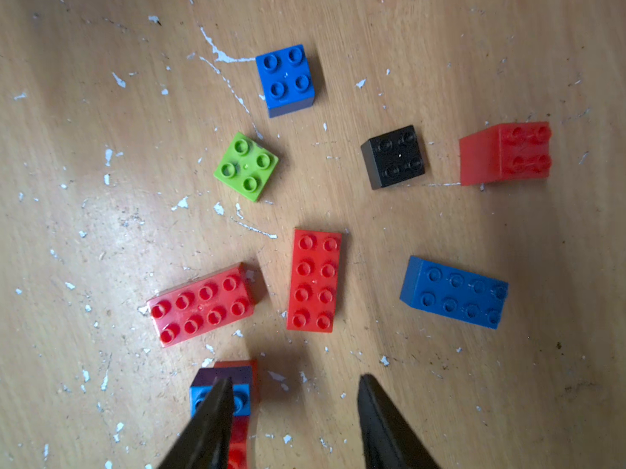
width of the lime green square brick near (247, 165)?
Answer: Roughly 31 millimeters.
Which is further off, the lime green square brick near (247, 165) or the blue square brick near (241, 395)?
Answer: The lime green square brick.
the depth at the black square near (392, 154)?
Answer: Roughly 185 millimeters.
